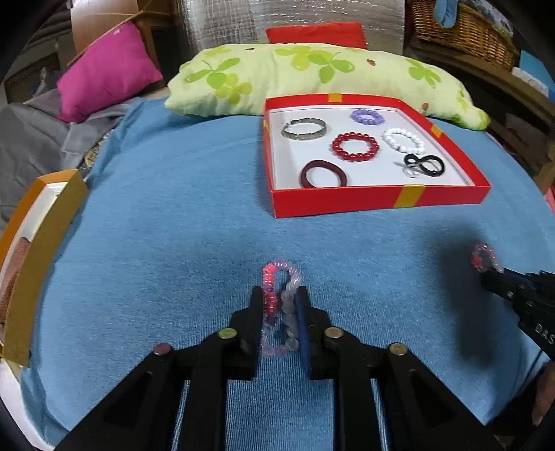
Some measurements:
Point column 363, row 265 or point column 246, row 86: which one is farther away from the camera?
Point column 246, row 86
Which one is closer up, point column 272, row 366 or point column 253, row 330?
Point column 253, row 330
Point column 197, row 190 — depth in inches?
8.7 inches
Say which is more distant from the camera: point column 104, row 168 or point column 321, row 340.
Point column 104, row 168
